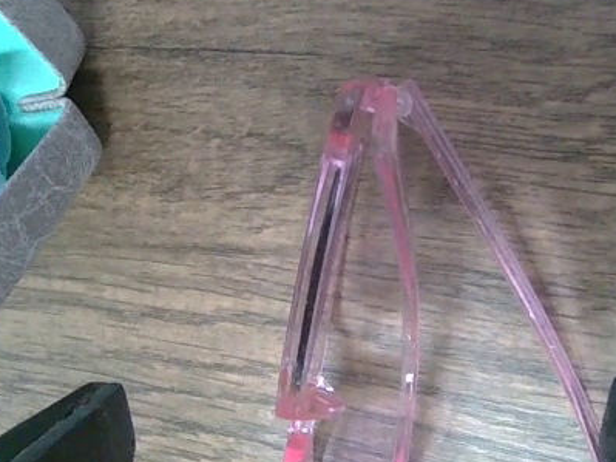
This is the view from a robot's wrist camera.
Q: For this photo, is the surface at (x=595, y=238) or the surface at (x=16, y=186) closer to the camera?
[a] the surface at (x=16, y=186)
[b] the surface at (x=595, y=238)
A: [b] the surface at (x=595, y=238)
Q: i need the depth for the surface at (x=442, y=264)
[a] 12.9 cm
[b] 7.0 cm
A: [a] 12.9 cm
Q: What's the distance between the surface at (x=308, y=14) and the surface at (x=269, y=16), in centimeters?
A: 1.0 cm
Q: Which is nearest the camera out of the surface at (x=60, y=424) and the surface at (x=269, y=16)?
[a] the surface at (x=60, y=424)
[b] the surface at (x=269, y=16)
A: [a] the surface at (x=60, y=424)
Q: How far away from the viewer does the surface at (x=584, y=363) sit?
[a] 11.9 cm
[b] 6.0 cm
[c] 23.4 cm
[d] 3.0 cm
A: [a] 11.9 cm
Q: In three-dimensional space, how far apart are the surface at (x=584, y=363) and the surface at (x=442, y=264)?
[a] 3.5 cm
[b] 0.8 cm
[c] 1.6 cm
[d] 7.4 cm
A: [a] 3.5 cm
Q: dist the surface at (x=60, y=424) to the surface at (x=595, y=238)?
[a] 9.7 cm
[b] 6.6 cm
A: [a] 9.7 cm
